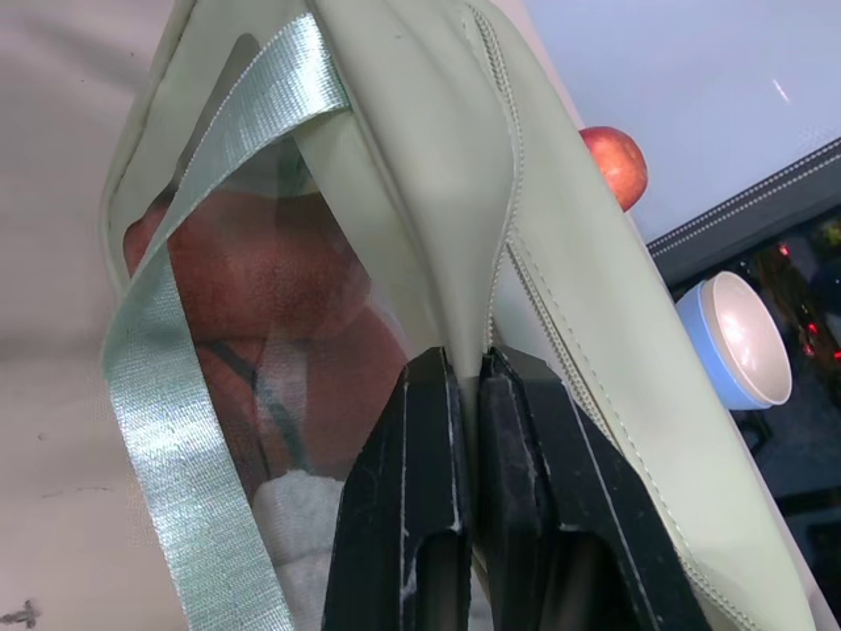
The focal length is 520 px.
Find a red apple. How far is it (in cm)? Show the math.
Position in the image: (620, 161)
Edge pixels: (601, 126), (640, 196)
Apparent size = sqrt((640 - 601)^2 + (196 - 126)^2) = 80 px
True size: about 7.2 cm
Distance from the camera = focal length * true size / apparent size = 520 * 7.2 / 80 = 46.8 cm
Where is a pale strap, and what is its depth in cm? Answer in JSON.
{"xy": [220, 565], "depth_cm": 14.2}
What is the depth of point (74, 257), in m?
0.19
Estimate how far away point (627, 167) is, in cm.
45.4
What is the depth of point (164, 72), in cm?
14.4
